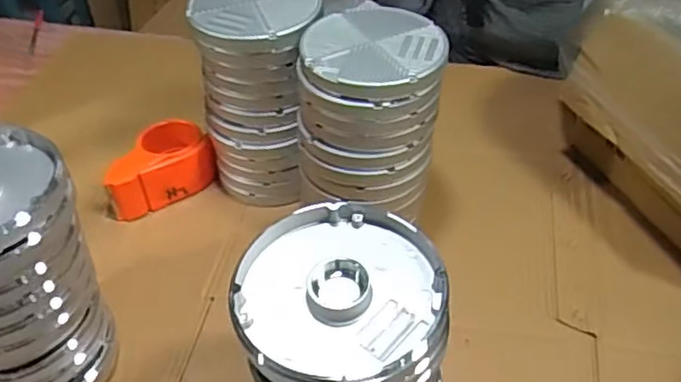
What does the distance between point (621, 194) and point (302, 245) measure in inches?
17.89

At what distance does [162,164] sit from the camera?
729mm

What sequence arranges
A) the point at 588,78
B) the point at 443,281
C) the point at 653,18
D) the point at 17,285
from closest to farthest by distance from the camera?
1. the point at 443,281
2. the point at 17,285
3. the point at 653,18
4. the point at 588,78

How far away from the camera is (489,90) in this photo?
2.872 ft

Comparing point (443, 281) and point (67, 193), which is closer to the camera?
point (443, 281)

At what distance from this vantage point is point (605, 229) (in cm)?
70.3

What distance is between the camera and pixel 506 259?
0.689m

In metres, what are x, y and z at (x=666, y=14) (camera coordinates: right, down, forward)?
(0.294, -0.160, 0.568)

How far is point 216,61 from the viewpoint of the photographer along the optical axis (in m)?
0.650

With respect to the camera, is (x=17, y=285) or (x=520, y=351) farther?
(x=520, y=351)

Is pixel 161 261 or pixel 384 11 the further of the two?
pixel 161 261

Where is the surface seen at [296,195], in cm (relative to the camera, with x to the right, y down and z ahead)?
(-5.1, 0.5, 73.6)

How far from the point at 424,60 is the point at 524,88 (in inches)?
13.98

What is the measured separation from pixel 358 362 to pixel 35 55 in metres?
0.842

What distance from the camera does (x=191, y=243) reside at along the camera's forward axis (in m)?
0.715

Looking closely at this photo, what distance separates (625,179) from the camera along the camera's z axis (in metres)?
0.721

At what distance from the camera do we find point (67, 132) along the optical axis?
3.226ft

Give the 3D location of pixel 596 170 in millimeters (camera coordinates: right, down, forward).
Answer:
(310, -25, 759)

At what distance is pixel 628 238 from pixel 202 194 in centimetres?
49.2

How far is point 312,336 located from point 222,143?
375 mm

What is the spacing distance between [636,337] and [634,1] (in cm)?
32.4

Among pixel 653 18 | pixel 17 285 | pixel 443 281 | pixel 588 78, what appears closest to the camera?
pixel 443 281

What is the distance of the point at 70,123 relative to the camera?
3.224 feet
